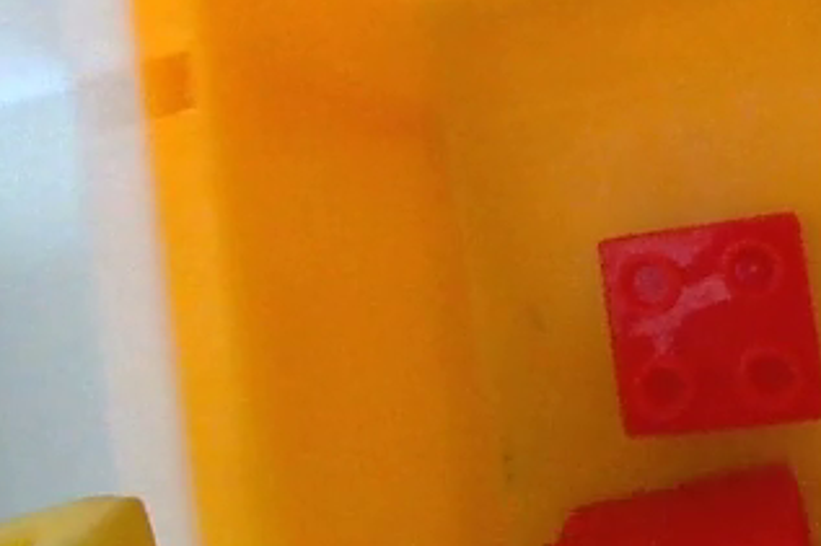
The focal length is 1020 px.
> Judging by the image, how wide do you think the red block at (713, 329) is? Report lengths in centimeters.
3.0
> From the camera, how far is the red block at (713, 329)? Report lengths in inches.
6.1
